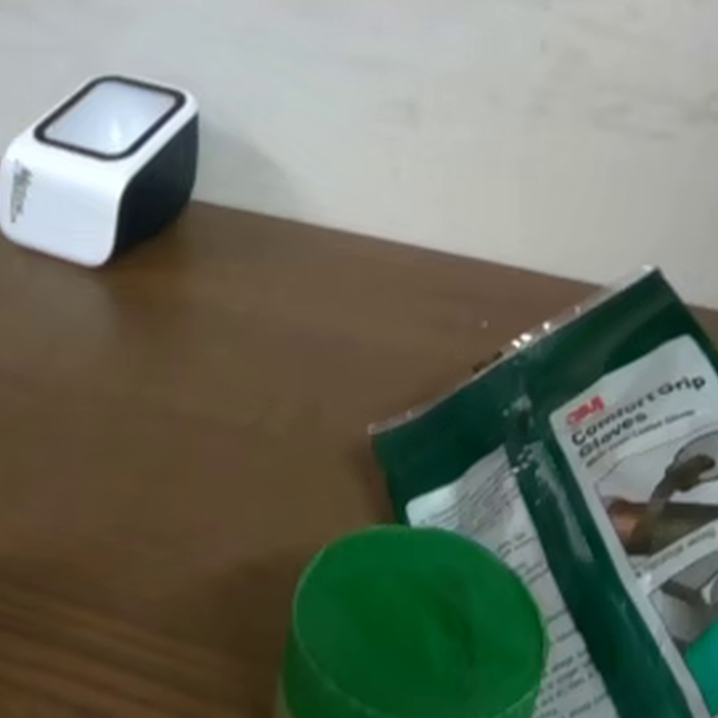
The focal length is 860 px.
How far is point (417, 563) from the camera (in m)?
0.230
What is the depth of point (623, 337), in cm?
33.0
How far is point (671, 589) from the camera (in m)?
0.243
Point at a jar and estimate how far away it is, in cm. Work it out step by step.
Position in the image: (414, 658)
Endpoints: (284, 661), (544, 661)
Apparent span = 544 − 284 = 260 px
Actual span ≈ 6.3 cm
Distance from the camera = focal length × actual span ÷ apparent span = 860 × 6.3 ÷ 260 = 20.8 cm
